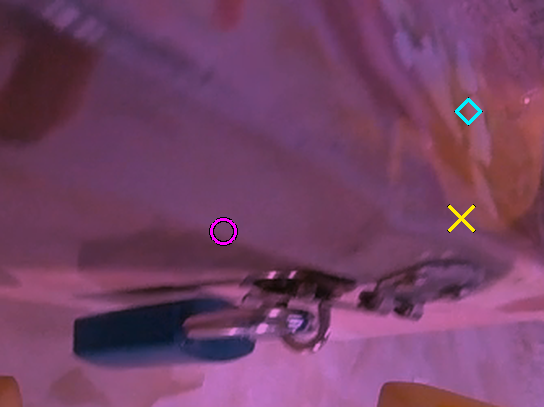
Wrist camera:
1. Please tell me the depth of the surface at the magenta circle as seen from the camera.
7 centimeters.
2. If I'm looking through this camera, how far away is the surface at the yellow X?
8 centimeters.
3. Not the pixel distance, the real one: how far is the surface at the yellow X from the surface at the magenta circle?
3 centimeters.
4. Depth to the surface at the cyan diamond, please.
10 centimeters.
